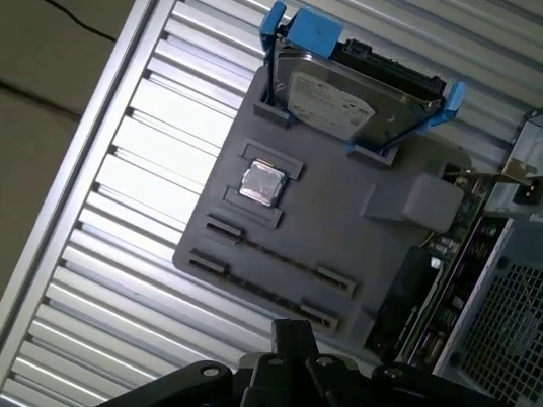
The photo places the narrow ram stick at pixel (278, 257) at a depth of 14.4 inches.
Weighing the flat grey plastic tray at pixel (328, 229) against point (476, 397) for camera distance, the nearer is point (476, 397).
The estimated depth of the ribbed aluminium table at pixel (142, 164) from the camera is 14.8 inches.
